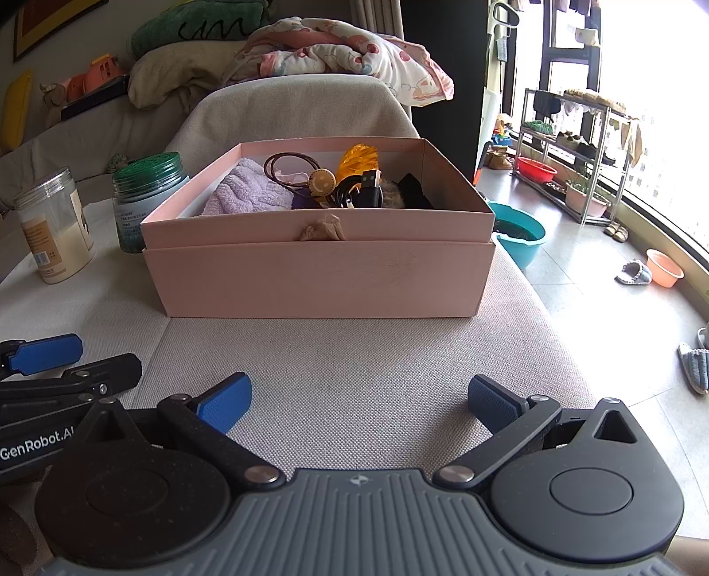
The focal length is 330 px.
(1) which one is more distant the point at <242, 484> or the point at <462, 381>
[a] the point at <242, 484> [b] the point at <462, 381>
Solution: b
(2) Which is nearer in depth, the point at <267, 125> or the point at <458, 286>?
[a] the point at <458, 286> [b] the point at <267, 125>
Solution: a
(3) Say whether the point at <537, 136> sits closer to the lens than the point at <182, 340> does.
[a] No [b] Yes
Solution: a
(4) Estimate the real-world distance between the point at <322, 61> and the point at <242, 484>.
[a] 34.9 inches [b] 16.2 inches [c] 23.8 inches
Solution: c
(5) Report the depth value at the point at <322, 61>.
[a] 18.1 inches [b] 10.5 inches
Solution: a
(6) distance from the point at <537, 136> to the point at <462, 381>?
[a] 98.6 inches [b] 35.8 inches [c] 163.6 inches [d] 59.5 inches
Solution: a
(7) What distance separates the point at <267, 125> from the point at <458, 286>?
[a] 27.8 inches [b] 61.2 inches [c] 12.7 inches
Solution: c
